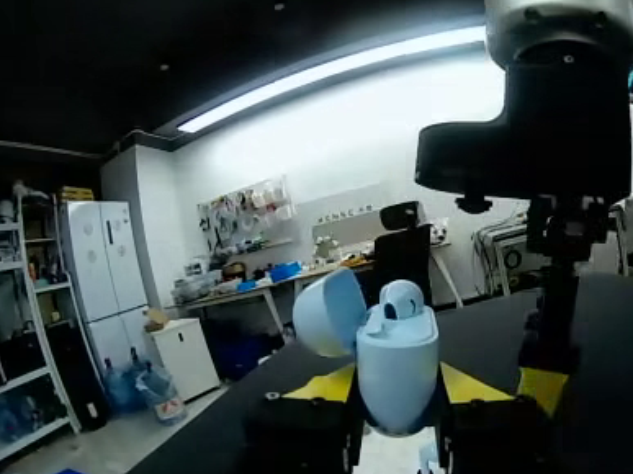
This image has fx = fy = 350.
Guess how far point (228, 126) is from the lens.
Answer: 3.72 m
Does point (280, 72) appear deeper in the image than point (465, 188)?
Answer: yep
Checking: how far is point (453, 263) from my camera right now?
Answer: 2.77 m
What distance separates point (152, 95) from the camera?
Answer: 3.61 m
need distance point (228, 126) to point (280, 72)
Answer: 1.04 m
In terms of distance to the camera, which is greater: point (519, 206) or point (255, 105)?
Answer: point (255, 105)
